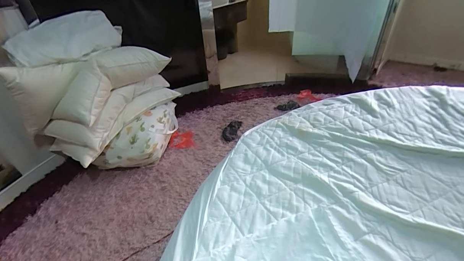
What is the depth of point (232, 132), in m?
1.78
